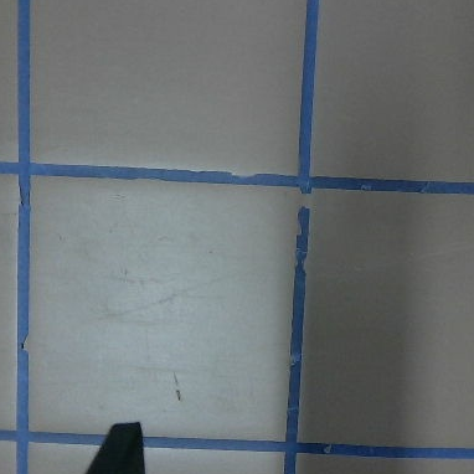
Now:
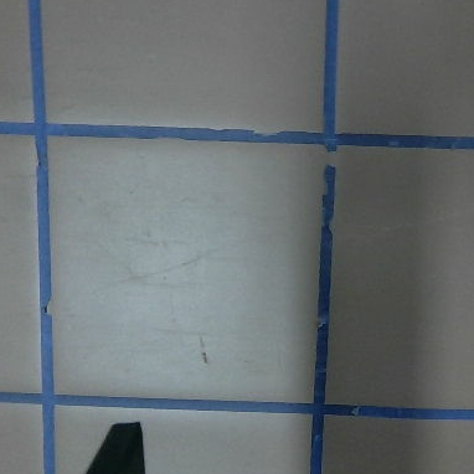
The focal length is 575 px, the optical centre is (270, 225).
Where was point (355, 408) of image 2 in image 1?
[327, 447]
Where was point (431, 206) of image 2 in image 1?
[402, 248]
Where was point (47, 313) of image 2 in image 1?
[24, 349]
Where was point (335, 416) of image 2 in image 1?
[307, 454]
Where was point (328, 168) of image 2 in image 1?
[302, 209]
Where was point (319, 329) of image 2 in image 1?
[292, 367]
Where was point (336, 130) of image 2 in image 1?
[311, 174]
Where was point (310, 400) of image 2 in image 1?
[283, 438]
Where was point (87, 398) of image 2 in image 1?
[61, 435]
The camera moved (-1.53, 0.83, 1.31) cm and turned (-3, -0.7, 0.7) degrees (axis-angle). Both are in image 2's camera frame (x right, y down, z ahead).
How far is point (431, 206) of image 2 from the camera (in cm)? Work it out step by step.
Same point in image 1: (402, 248)
Lens distortion: small
With the camera's turn undone = (402, 248) rotated by (3, 0.7, -0.7) degrees = (409, 216)
Disparity in x = 409 − 431 = -22 px
Pixels from centre = 409 − 270 = 139 px
Depth = (focal length × move right − pixels from centre × move ahead) / disparity = (575 × (-1.53) − 139 × 1.31) / (-22) = (-879.75 − 182.09) / (-22) = -1061.84 / (-22) = 48.3 cm
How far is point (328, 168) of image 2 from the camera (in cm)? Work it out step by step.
Same point in image 1: (302, 209)
Lens distortion: small
With the camera's turn undone = (302, 209) rotated by (3, 0.7, -0.7) degrees = (309, 178)
Disparity in x = 309 − 328 = -19 px
Pixels from centre = 309 − 270 = 39 px
Depth = (focal length × move right − pixels from centre × move ahead) / disparity = (575 × (-1.53) − 39 × 1.31) / (-19) = (-879.75 − 51.09) / (-19) = -930.84 / (-19) = 49.0 cm
